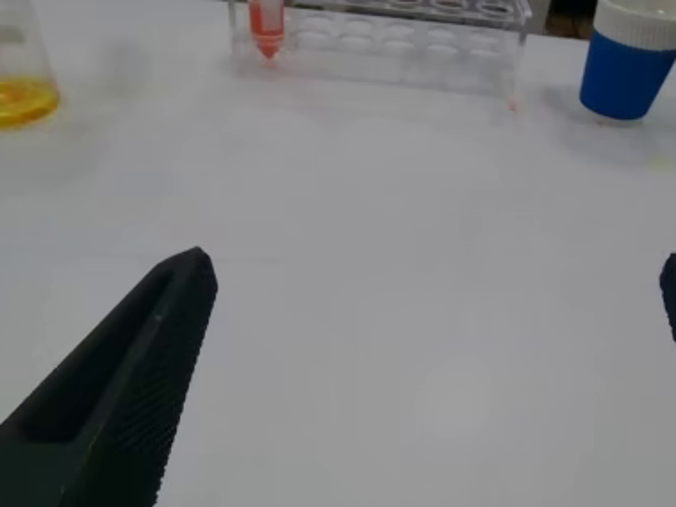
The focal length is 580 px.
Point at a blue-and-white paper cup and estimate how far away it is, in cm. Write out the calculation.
Position in the image: (646, 18)
Edges: (590, 46), (673, 61)
Size in the image = √((673 - 590)² + (61 - 46)²) = 84 px
Real size ≈ 6.3 cm
Depth = focal length × real size / size in the image = 580 × 6.3 / 84 = 43.5 cm
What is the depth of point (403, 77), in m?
0.498
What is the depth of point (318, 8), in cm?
46.9
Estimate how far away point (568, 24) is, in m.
2.789
